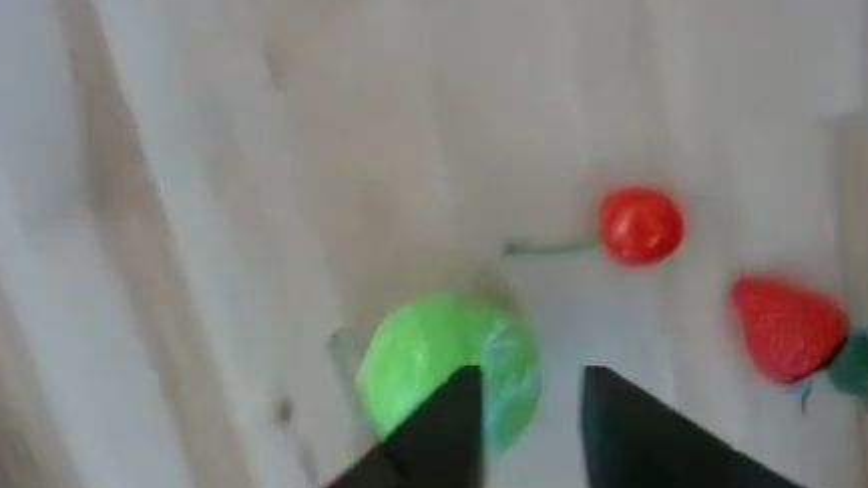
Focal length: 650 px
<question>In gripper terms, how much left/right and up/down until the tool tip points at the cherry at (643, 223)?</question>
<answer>Right 3.5 cm and up 0.9 cm.</answer>
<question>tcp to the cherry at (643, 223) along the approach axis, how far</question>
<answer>8.5 cm.</answer>
